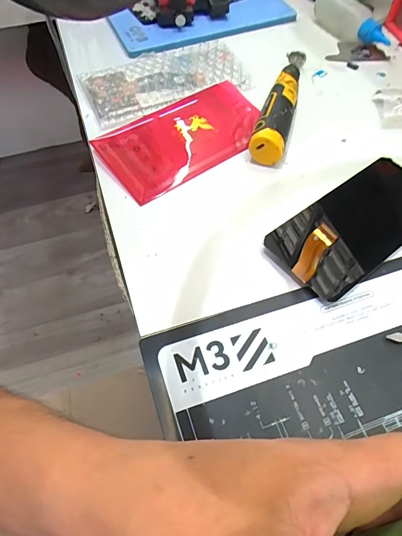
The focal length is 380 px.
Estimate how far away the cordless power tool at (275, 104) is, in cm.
37.7
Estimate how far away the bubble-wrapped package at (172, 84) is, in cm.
41.0
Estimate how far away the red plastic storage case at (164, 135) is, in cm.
36.3
